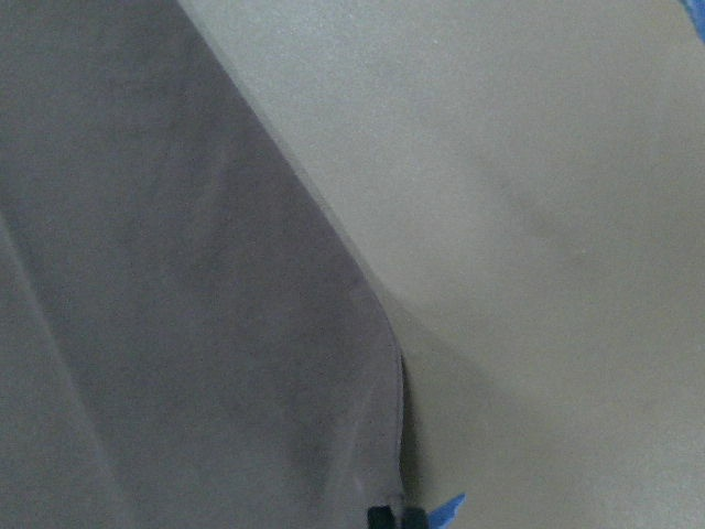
From the look of it, the spot at (x=339, y=441) is eight inches from the camera.
Relative to the camera, the spot at (x=440, y=341) sits at a depth of eight inches.
The actual distance between the spot at (x=339, y=441) and the spot at (x=173, y=271) is close to four inches.
The estimated depth of the spot at (x=148, y=439) from the camera is eight inches.
